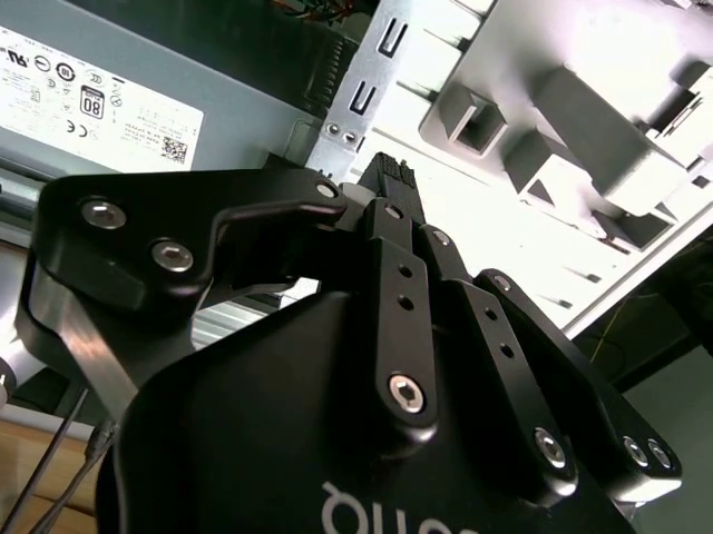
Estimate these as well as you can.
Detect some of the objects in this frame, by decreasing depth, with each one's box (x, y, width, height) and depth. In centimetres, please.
black cable: [582, 335, 46, 44]; 175.5 cm
black cable: [0, 389, 88, 145]; 44.5 cm

